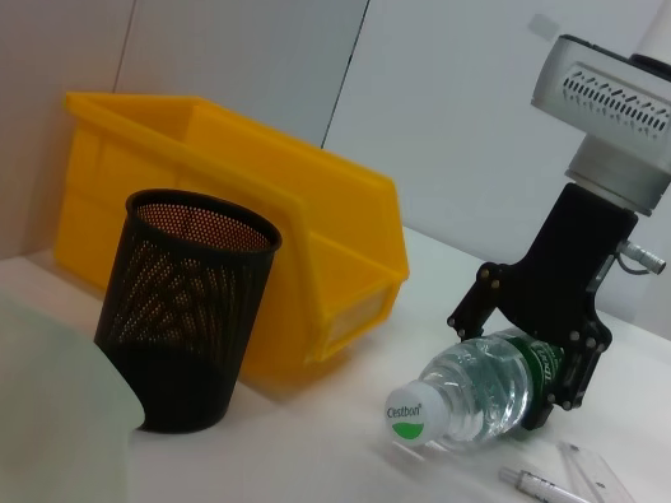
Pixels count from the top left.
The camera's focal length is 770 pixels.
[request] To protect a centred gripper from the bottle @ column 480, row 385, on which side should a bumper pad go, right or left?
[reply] right
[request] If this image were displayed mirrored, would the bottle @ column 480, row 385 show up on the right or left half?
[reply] left
